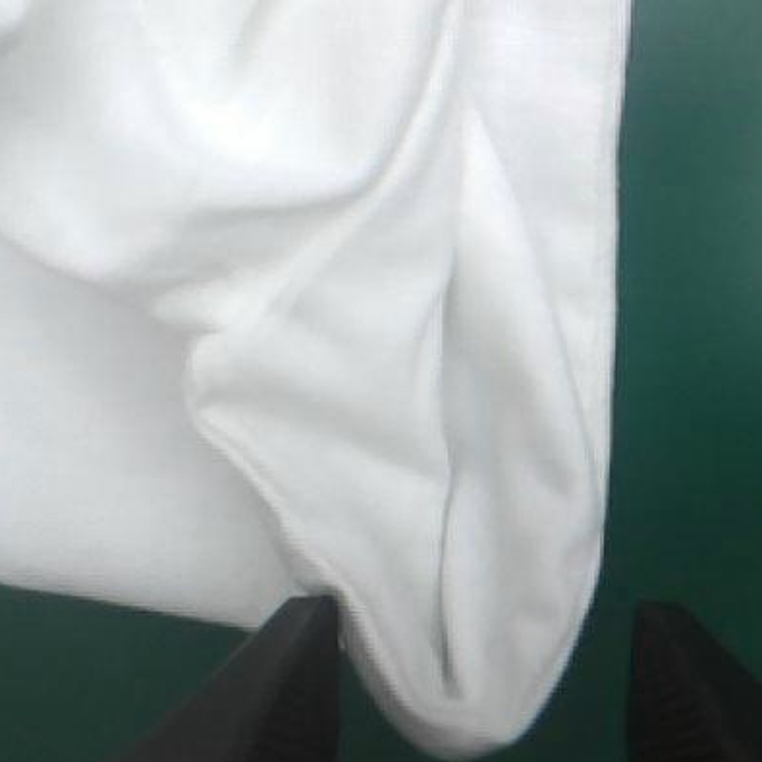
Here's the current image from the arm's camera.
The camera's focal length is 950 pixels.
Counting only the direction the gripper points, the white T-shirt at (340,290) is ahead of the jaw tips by 0.5 in.
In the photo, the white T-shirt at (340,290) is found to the left of the gripper.
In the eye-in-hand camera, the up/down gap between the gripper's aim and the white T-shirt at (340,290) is 1.8 in up.
